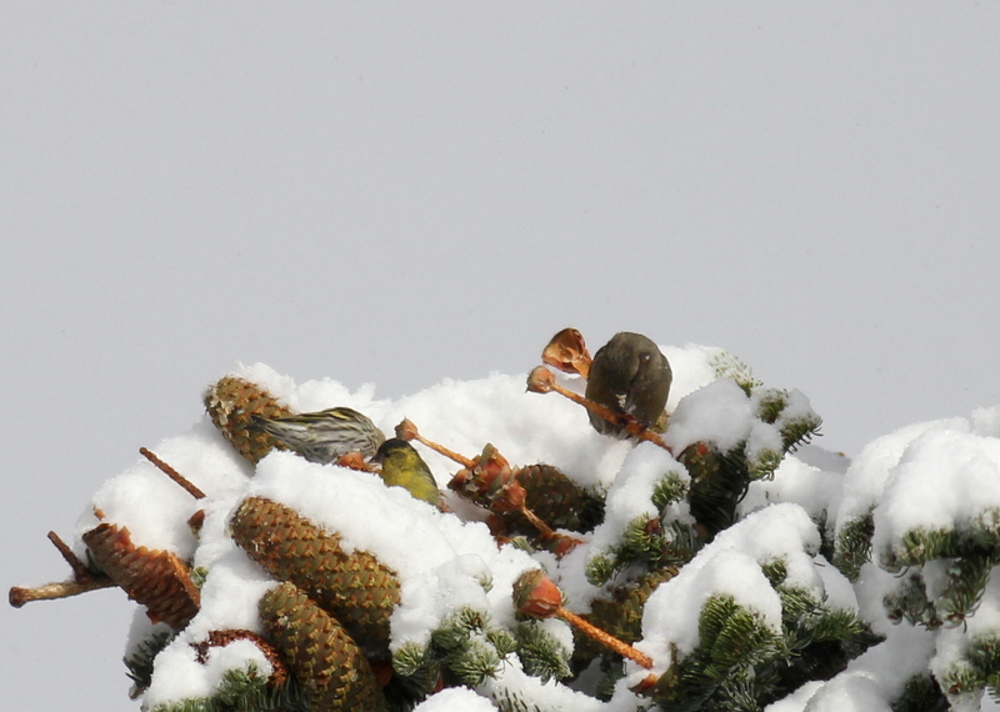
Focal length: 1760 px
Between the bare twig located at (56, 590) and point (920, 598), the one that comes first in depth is point (920, 598).
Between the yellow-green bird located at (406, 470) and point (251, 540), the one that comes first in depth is point (251, 540).
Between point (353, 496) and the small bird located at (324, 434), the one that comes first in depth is point (353, 496).
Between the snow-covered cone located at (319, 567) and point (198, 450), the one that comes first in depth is the snow-covered cone located at (319, 567).
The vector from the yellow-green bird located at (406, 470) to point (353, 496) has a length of 18.3 centimeters.
